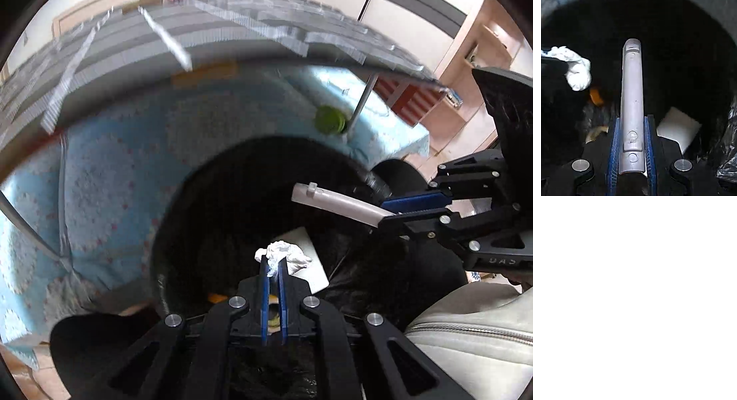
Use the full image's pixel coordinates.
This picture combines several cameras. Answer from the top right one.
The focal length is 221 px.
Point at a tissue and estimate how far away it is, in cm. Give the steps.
Position in the image: (575, 66)
Edges: (553, 46), (590, 84)
Span in the image = √((590 − 553)² + (84 − 46)²) = 53 px
Real span ≈ 4.2 cm
Depth = focal length × real span / span in the image = 221 × 4.2 / 53 = 17.5 cm
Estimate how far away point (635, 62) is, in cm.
14.8
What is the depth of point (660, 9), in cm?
20.1
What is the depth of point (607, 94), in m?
0.339
